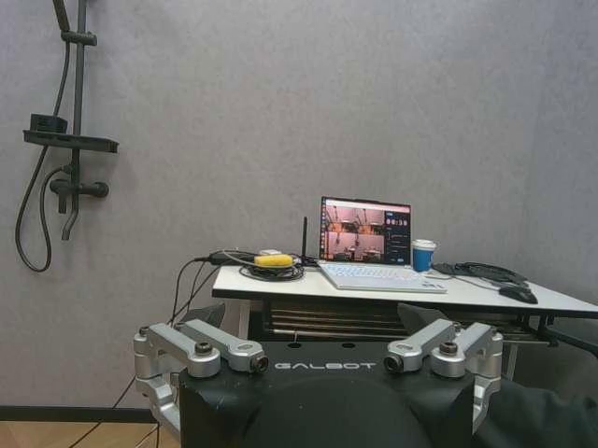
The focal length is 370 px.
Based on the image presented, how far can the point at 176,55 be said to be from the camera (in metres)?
1.357

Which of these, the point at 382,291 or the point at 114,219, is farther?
the point at 114,219

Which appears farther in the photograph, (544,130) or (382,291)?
(544,130)

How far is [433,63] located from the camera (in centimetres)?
146.3

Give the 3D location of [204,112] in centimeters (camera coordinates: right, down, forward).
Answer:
(-34.6, -43.2, 138.8)

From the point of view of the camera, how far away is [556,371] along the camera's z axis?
4.381ft

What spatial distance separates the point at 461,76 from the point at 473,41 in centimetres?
14.4

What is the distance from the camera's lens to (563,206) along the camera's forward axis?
53.89 inches

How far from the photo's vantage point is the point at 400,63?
1.449 metres

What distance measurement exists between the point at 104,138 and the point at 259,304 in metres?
0.787

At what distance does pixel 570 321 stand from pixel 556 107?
2.708 ft

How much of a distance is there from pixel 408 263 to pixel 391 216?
0.184 meters

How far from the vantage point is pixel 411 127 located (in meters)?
1.480

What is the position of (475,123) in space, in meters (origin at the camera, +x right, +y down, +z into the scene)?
(0.742, -0.424, 1.506)

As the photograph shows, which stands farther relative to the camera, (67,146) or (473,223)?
(473,223)

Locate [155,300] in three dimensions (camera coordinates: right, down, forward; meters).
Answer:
(-0.551, 0.292, 1.442)

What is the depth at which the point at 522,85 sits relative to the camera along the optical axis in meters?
1.511

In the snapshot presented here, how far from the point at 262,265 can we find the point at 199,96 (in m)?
0.715

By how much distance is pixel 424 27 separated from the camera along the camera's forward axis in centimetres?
144.4

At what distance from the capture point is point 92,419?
1.456 meters

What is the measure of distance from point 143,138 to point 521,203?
61.88 inches
